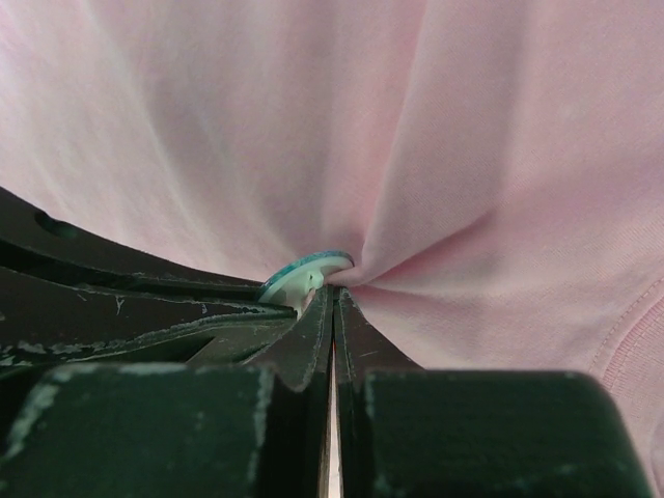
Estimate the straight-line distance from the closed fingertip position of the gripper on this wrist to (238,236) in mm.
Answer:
55

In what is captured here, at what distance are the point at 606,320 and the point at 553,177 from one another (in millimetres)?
47

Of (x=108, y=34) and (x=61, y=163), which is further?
(x=61, y=163)

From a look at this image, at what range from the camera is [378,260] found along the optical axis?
0.468 feet

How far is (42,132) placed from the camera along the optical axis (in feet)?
0.70

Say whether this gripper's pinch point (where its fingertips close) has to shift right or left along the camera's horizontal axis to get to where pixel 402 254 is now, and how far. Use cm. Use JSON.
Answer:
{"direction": "right", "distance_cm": 2.4}

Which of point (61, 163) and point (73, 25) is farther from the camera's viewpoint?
point (61, 163)

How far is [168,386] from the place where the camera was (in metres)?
0.03

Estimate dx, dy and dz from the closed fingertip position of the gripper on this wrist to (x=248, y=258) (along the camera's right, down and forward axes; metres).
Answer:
(-0.037, -0.014, 0.027)

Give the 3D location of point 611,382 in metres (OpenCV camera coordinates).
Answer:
(0.087, 0.041, 0.127)

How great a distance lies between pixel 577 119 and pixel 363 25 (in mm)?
74

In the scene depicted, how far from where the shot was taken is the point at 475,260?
0.439ft

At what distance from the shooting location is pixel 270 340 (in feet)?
0.47

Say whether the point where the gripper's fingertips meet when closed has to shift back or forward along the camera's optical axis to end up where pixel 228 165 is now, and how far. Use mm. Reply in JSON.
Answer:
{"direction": "forward", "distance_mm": 20}

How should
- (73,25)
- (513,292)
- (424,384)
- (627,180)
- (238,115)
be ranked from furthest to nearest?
(73,25) → (238,115) → (513,292) → (627,180) → (424,384)

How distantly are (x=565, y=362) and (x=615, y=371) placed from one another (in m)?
0.01

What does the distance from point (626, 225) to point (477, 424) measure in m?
0.11

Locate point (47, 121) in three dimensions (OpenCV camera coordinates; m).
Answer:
(-0.151, -0.068, 0.209)

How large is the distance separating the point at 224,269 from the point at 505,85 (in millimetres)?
133

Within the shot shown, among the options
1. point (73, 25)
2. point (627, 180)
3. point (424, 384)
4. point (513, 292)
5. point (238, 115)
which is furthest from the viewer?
point (73, 25)

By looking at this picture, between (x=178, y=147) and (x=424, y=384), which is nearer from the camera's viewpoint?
(x=424, y=384)

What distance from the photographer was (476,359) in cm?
14.5

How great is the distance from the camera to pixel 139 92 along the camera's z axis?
0.591ft

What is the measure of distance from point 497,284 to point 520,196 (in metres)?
0.03

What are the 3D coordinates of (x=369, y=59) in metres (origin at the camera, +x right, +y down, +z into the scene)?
(0.011, -0.065, 0.137)

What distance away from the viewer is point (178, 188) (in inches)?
7.23

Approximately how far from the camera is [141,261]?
110 mm
